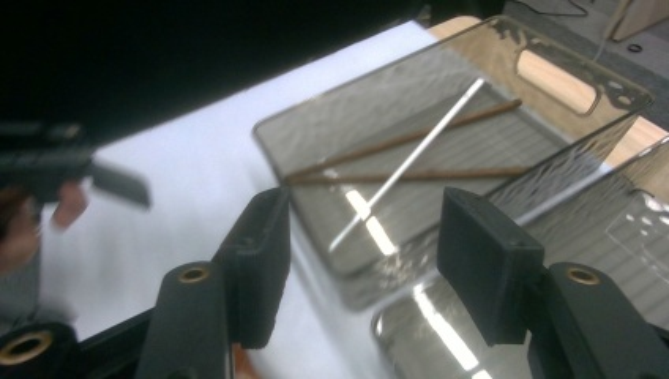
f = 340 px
what is distance between the surface at column 500, row 114 and the surface at column 414, row 76
Give it in cm. Round it.
10
So how far away from us is the surface at column 548, row 73 in this picture? Give it in cm. Round it.
31
100 cm: is the surface at column 625, row 37 farther than that from the camera? Answer yes or no.
yes
From this vantage point, how far off is the surface at column 436, row 316? Give it in cm. Round it.
25
